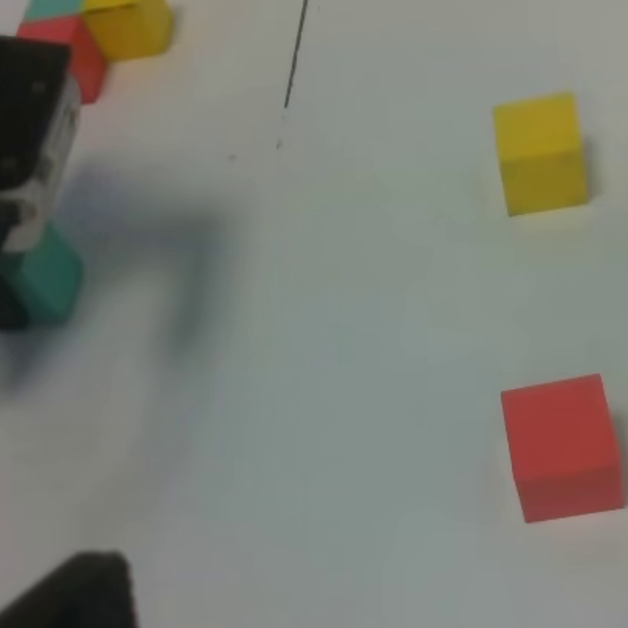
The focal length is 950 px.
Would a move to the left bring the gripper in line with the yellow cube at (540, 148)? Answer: no
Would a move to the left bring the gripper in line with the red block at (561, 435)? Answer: no
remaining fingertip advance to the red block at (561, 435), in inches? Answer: 8.9
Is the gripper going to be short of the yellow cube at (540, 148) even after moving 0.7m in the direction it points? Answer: no
